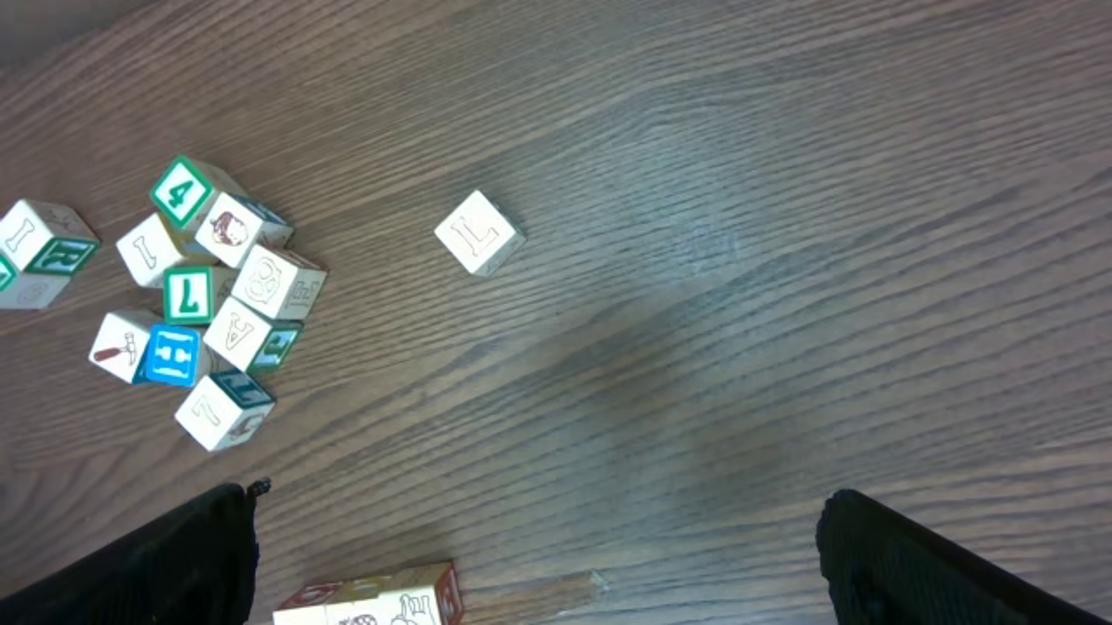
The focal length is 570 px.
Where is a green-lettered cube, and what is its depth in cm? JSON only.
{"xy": [195, 285], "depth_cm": 29.7}
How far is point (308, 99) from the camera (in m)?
0.32
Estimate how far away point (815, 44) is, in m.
0.28
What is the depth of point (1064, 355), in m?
0.26
